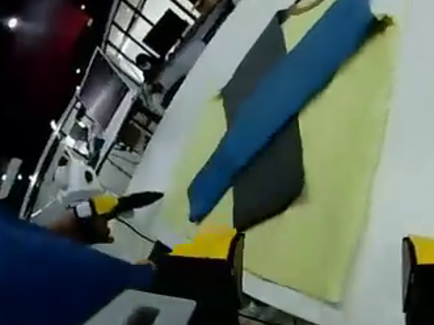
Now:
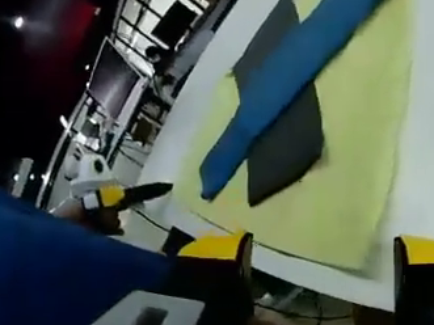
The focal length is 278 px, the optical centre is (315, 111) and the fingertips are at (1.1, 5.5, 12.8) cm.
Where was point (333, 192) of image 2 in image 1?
[313, 226]
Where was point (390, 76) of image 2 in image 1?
[369, 117]
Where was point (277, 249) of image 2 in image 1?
[261, 276]
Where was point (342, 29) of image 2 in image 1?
[327, 65]
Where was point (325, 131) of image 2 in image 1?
[306, 168]
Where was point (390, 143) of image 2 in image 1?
[367, 186]
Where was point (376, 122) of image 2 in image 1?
[355, 162]
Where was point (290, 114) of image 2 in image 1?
[275, 145]
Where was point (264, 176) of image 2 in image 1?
[249, 204]
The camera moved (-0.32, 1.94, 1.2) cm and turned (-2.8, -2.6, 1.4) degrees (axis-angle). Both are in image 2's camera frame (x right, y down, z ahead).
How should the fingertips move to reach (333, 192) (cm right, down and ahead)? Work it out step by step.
Match in image 1: (313, 226)
Lens distortion: too large to triangulate
Depth: about 17.0 cm
Right of the camera = (x - centre x) * depth / focal length = (333 - 315) * 17.0 / 278 = 1.1 cm
Down from the camera = (y - centre y) * depth / focal length = (192 - 111) * 17.0 / 278 = 5.0 cm
From the fingertips = (right, down, depth) - fingertips = (1.1, 5.0, 17.0) - (1.1, 5.5, 12.8) = (0.0, -0.5, 4.2) cm
Between the fingers? no
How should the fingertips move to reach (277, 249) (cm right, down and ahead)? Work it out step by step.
Match in image 1: (261, 276)
Lens distortion: too large to triangulate
Depth: about 17.5 cm
Right of the camera: about -2.7 cm
Down from the camera: about 9.6 cm
From the fingertips = (right, down, depth) - fingertips = (-2.7, 9.6, 17.5) - (1.1, 5.5, 12.8) = (-3.8, 4.1, 4.7) cm
Between the fingers? no
